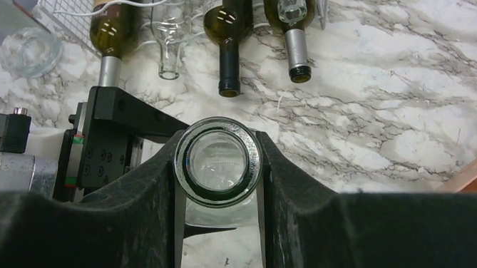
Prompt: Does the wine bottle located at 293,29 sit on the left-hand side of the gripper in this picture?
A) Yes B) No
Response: B

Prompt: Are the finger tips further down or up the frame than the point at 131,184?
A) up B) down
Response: A

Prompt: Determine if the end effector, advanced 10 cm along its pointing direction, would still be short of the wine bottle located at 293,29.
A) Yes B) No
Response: A

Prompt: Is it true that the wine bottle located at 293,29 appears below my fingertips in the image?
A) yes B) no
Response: B

